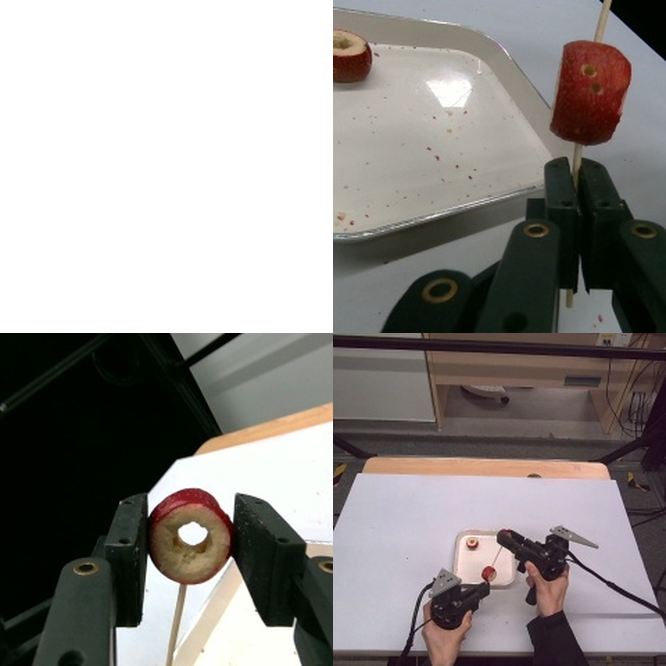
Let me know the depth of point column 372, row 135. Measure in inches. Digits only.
6.3
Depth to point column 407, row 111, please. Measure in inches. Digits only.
7.0
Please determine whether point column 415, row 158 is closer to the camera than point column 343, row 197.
no
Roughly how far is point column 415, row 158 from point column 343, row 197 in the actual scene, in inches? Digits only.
1.5
